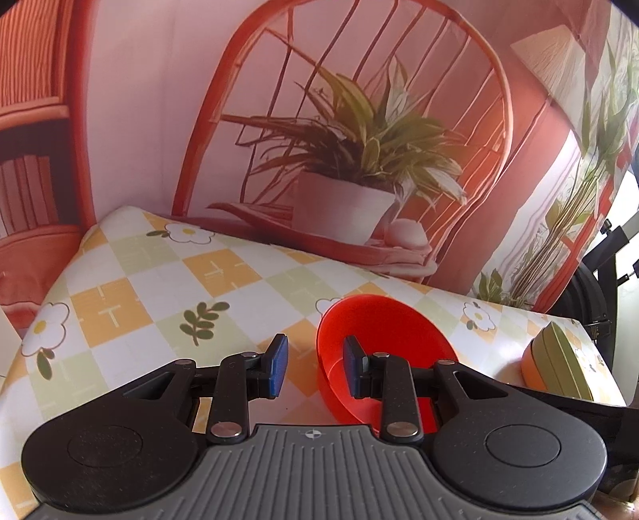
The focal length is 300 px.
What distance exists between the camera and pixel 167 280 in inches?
9.42

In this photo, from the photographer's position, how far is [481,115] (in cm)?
30.5

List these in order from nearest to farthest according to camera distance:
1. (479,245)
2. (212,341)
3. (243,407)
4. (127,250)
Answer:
(243,407) → (212,341) → (127,250) → (479,245)

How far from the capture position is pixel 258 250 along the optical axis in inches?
12.57

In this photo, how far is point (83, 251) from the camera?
232 mm

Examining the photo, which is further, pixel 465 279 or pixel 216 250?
pixel 465 279

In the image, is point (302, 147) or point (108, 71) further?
point (302, 147)

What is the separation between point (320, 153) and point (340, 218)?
3.88 inches

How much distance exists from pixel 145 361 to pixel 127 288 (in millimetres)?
73

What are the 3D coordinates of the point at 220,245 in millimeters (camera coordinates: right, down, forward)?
(-98, -26, 304)

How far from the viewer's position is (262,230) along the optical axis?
386 millimetres

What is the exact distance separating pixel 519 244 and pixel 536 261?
10.8 cm

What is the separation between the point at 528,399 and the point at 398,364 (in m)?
0.047

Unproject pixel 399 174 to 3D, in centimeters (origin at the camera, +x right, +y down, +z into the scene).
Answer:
(11.2, -12.4, 36.4)

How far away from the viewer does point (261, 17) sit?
19.1 centimetres

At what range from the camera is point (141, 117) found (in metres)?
0.236

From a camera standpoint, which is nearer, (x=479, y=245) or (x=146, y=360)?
(x=146, y=360)

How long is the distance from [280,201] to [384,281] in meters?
0.162

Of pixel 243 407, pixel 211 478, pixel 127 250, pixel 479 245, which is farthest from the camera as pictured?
pixel 479 245

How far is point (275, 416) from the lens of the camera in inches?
7.19

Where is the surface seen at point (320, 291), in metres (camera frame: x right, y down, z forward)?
(0.007, 0.021, 0.298)

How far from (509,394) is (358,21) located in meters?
0.304

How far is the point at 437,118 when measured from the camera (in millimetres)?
306
